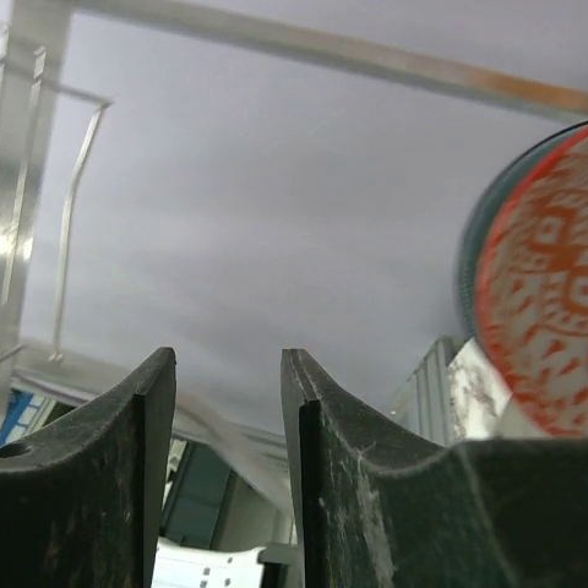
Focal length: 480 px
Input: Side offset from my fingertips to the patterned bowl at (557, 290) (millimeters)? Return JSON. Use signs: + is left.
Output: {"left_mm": -107}
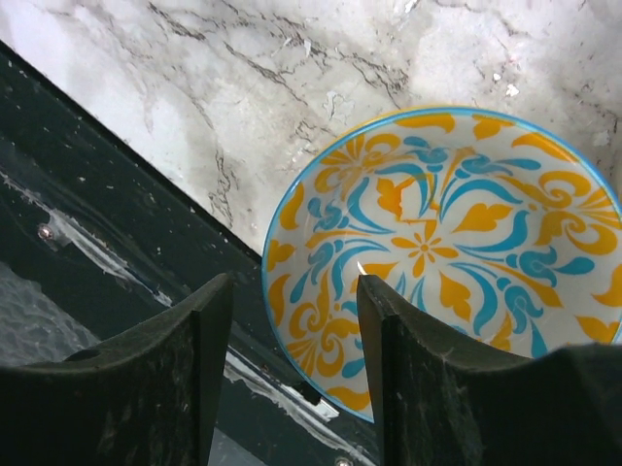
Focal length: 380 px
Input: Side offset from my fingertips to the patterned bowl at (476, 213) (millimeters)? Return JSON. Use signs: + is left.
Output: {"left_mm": -76}
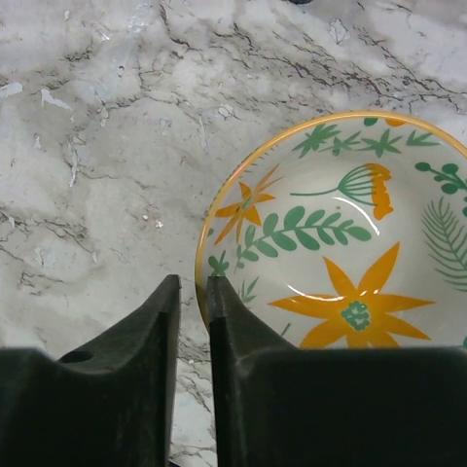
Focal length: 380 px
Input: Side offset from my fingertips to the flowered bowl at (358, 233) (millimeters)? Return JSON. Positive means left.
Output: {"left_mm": -79}
